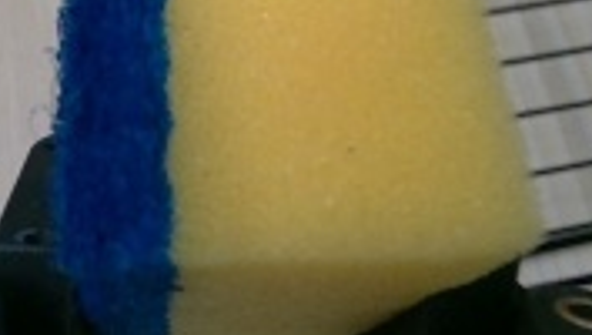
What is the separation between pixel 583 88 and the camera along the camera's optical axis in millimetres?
280

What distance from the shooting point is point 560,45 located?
0.285 m

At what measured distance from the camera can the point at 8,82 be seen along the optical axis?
0.786 feet

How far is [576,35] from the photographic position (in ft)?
0.944

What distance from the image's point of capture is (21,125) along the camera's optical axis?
23.5 centimetres

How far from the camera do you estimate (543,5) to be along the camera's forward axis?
0.948ft

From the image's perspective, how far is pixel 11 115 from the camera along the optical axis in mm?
236

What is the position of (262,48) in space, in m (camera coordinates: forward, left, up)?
(0.052, 0.003, 0.008)

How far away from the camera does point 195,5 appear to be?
0.170 ft

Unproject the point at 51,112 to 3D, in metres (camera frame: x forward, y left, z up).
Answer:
(0.238, 0.083, 0.019)

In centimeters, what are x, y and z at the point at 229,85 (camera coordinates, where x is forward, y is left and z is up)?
(5.1, 0.5, 0.6)

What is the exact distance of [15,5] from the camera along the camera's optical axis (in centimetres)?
25.0
